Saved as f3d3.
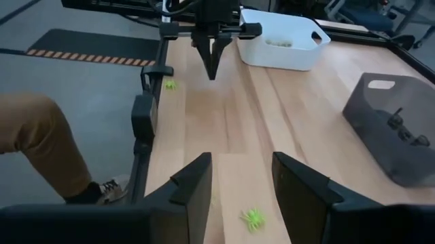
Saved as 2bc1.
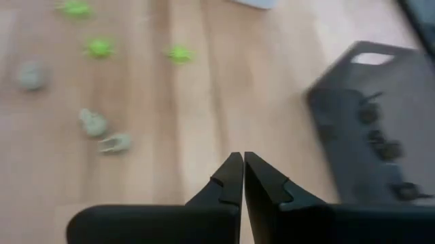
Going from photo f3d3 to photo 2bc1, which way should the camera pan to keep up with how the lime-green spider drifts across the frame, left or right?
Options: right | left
left

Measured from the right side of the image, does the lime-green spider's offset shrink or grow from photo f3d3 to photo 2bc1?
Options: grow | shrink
grow

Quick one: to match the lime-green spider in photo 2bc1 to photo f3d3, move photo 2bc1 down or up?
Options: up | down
down

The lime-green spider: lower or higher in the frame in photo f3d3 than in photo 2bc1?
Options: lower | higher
lower

